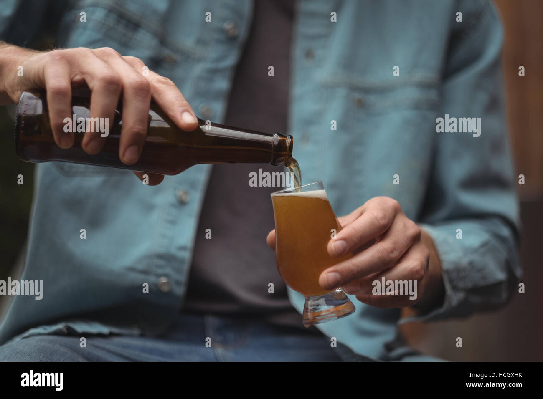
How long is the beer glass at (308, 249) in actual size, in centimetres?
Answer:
approximately 11.5 cm
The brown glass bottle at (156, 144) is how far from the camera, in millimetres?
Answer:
approximately 561 mm
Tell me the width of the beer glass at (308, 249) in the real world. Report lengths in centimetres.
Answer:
approximately 6.4 cm
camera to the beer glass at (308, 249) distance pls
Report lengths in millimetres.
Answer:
approximately 587 mm
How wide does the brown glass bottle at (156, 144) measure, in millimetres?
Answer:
approximately 55 mm
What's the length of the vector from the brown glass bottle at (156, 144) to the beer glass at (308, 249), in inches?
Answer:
approximately 6.0 in
